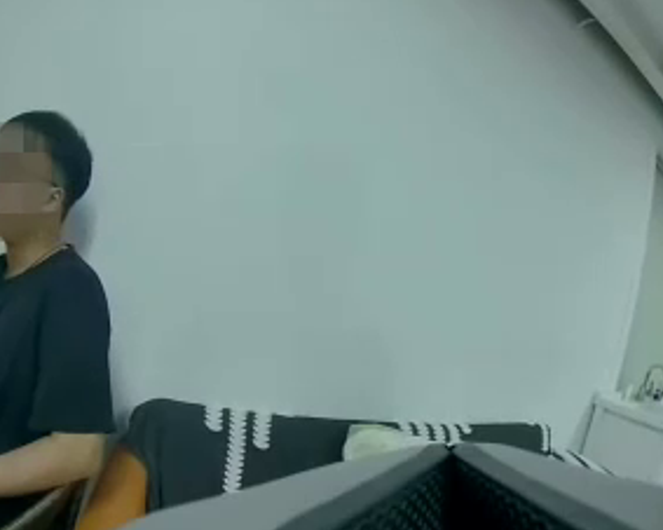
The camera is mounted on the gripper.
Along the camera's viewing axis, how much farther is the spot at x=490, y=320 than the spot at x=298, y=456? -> 26.5 cm
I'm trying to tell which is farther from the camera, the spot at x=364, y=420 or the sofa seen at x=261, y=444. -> the spot at x=364, y=420
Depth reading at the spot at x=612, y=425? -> 128.5 cm
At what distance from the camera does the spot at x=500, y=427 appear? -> 119.6 cm
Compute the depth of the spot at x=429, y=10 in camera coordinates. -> 108.0 cm
